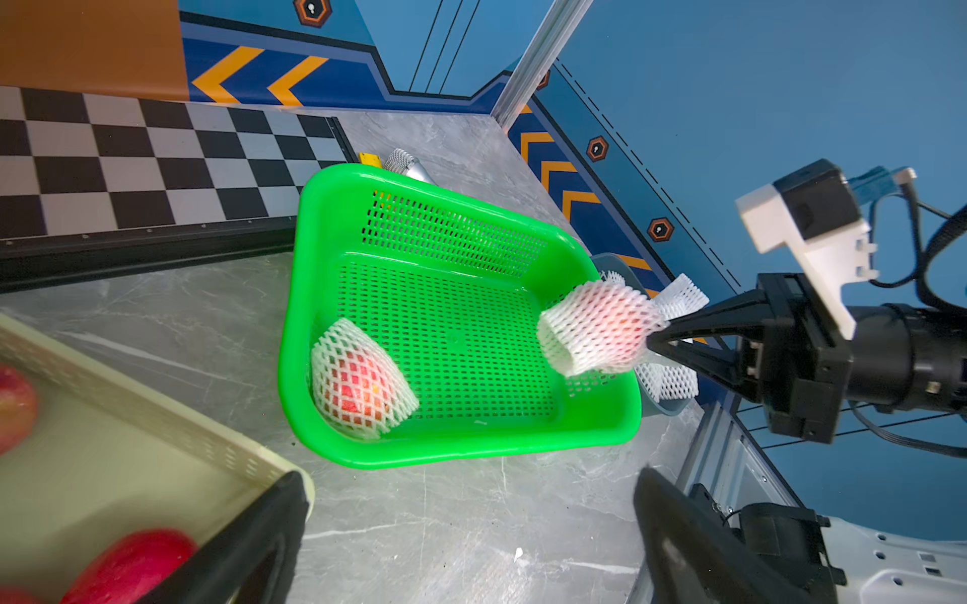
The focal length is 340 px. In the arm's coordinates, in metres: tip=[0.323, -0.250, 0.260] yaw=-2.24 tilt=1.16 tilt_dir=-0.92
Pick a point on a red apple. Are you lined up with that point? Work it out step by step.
Red apple: pixel (149, 554)
Spot straight below the gripper: (320, 532)
Error right in the image: about -0.094 m
Error up in the image: about -0.013 m
Image right, in the arm's axes = (cos(yaw), sin(yaw)) = (cos(-2.24), sin(-2.24)) = (-0.620, -0.784)
Image up, in the arm's axes = (-sin(yaw), cos(yaw)) = (0.784, -0.620)
Move = error right * image right + error up * image up = -0.094 * (-0.620, -0.784) + (-0.013) * (0.784, -0.620) = (0.048, 0.082) m
Target = tip + move = (0.323, -0.250) + (0.048, 0.082) = (0.371, -0.168) m
Distance to move = sqrt(0.048^2 + 0.082^2) = 0.095 m
Lined up (within 0.02 m)? 0.095 >= 0.02, so no
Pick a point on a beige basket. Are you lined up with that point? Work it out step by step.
Beige basket: pixel (122, 464)
Spot straight below the gripper: (320, 532)
Error right in the image: about -0.136 m
Error up in the image: about 0.034 m
Image right, in the arm's axes = (cos(yaw), sin(yaw)) = (cos(-2.24), sin(-2.24)) = (-0.620, -0.784)
Image up, in the arm's axes = (-sin(yaw), cos(yaw)) = (0.784, -0.620)
Move = error right * image right + error up * image up = -0.136 * (-0.620, -0.784) + 0.034 * (0.784, -0.620) = (0.111, 0.086) m
Target = tip + move = (0.323, -0.250) + (0.111, 0.086) = (0.434, -0.164) m
Distance to move = sqrt(0.111^2 + 0.086^2) = 0.140 m
Lined up (within 0.02 m)? 0.140 >= 0.02, so no
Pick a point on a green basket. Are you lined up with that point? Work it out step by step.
Green basket: pixel (438, 269)
Spot straight below the gripper: (320, 532)
Error right in the image: about 0.080 m
Error up in the image: about 0.278 m
Image right, in the arm's axes = (cos(yaw), sin(yaw)) = (cos(-2.24), sin(-2.24)) = (-0.620, -0.784)
Image up, in the arm's axes = (-sin(yaw), cos(yaw)) = (0.784, -0.620)
Move = error right * image right + error up * image up = 0.080 * (-0.620, -0.784) + 0.278 * (0.784, -0.620) = (0.168, -0.235) m
Target = tip + move = (0.323, -0.250) + (0.168, -0.235) = (0.491, -0.485) m
Distance to move = sqrt(0.168^2 + (-0.235)^2) = 0.289 m
Lined up (within 0.02 m)? 0.289 >= 0.02, so no
